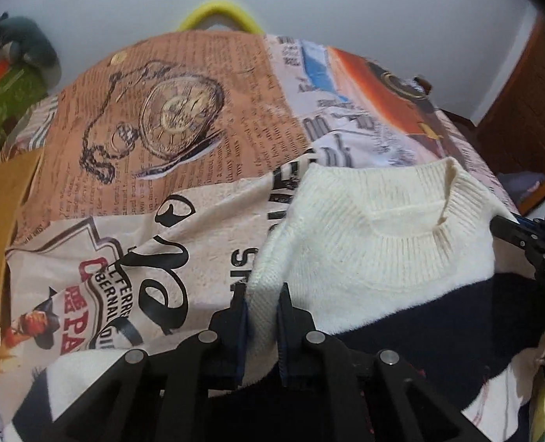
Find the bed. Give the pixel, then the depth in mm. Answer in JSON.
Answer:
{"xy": [183, 135], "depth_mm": 281}

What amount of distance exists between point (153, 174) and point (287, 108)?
194mm

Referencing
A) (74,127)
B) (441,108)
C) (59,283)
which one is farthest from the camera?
(441,108)

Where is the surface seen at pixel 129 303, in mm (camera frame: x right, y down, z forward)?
(-121, 70, 169)

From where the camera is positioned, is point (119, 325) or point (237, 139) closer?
point (119, 325)

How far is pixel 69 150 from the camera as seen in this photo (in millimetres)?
243

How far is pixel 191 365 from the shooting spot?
59 millimetres

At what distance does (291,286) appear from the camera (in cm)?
12.6

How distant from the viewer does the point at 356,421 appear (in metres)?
0.039

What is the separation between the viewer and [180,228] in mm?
180

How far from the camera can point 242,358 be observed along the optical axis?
7.0cm

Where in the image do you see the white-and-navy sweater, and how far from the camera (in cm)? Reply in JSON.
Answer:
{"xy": [379, 229], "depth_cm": 14.8}

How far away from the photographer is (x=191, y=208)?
0.218 metres

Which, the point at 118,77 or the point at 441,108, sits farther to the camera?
the point at 441,108

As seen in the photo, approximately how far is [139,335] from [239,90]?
309mm

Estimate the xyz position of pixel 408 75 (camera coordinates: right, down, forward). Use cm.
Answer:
(89.2, -95.5, 117.2)

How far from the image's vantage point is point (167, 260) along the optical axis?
18.5 centimetres

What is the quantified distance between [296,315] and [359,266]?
0.065 metres

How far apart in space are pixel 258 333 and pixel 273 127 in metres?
0.236
